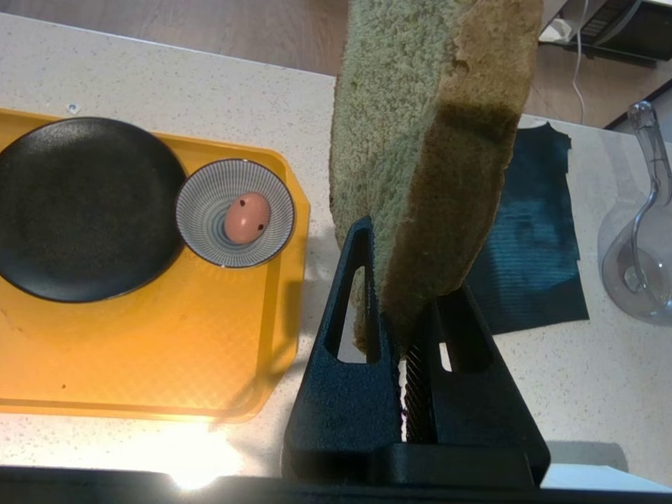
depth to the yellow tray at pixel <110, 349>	44.1 cm
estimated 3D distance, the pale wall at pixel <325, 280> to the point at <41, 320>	not in frame
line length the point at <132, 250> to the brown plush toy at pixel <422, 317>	not in frame
